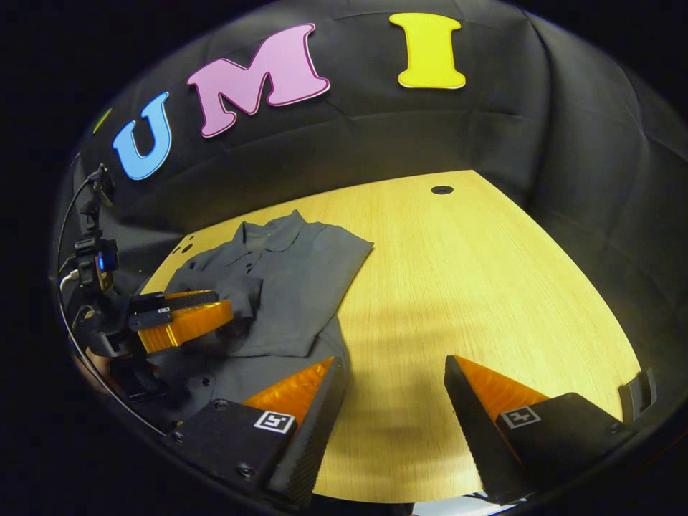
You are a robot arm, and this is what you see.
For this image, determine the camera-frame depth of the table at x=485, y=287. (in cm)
23 cm

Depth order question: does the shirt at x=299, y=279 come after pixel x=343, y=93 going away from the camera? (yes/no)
No

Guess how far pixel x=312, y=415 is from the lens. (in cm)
8 cm

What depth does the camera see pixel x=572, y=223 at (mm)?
356 mm

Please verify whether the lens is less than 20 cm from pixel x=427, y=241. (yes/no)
No

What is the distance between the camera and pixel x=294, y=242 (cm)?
46 cm

